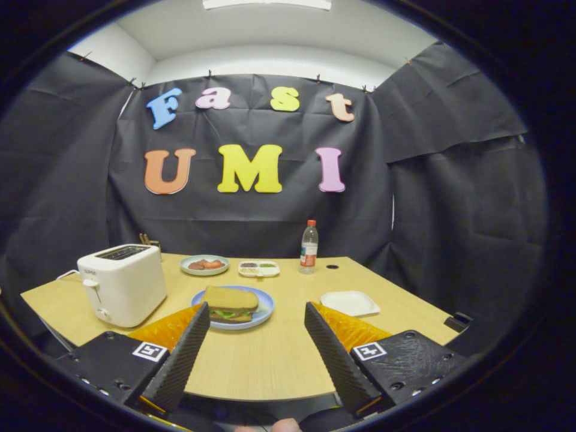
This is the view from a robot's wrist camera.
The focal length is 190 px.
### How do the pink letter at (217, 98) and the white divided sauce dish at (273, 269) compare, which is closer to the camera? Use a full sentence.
Of the white divided sauce dish at (273, 269) and the pink letter at (217, 98), the one nearer the lens is the white divided sauce dish.

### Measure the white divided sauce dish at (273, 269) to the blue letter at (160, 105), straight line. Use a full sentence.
The segment joining the white divided sauce dish at (273, 269) and the blue letter at (160, 105) has a length of 137.0 cm.

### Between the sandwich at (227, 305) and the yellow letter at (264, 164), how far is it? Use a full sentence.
The estimated distance from the sandwich at (227, 305) to the yellow letter at (264, 164) is 89.4 cm.

